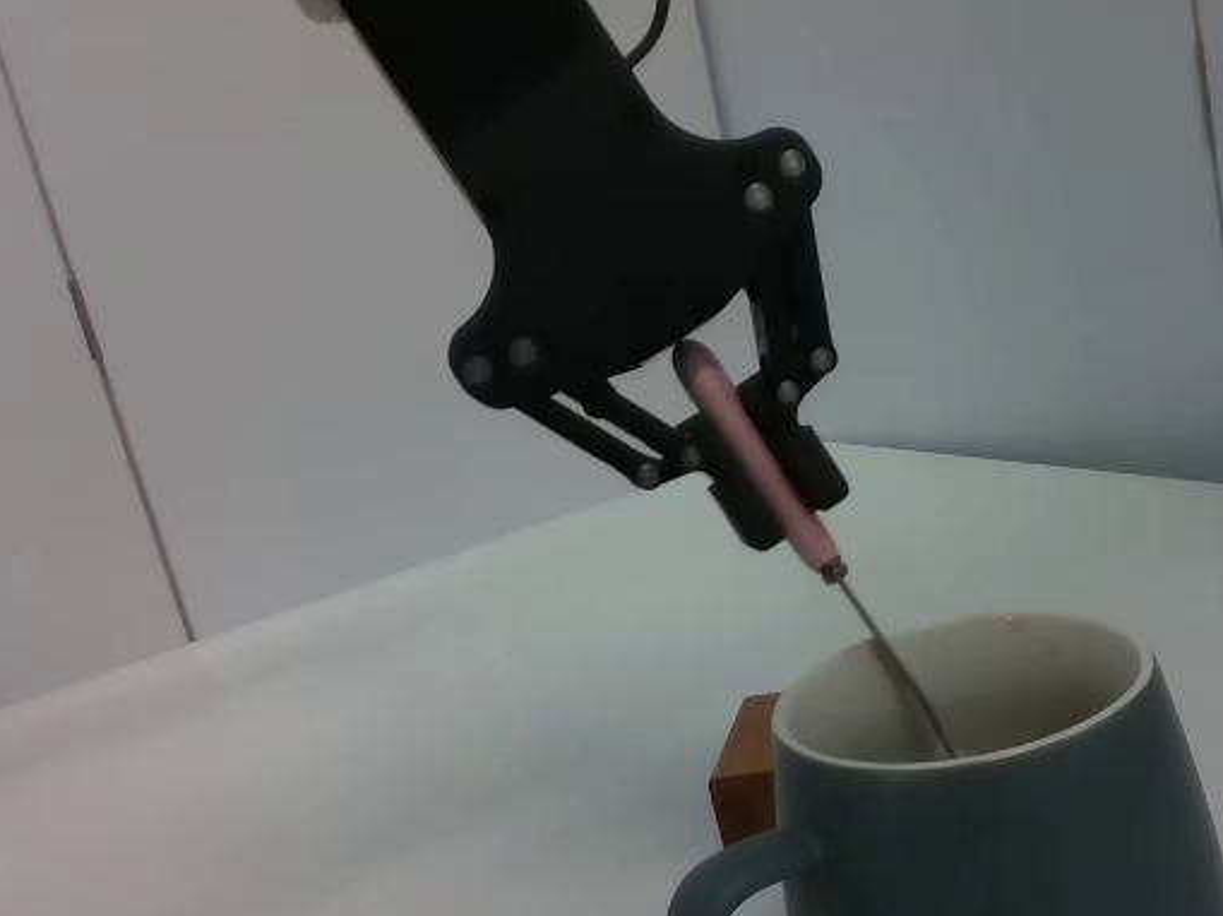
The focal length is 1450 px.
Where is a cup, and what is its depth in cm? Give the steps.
Pixel: (1010, 912)
Opposite edges: (717, 854), (1219, 854)
Size in pixels = 1219 − 717 = 502 px
Real size ≈ 9.9 cm
Depth = focal length × real size ÷ size in pixels = 1450 × 9.9 ÷ 502 = 28.6 cm
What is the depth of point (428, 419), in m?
0.873
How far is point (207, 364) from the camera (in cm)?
80.2
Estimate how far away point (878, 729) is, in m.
0.319
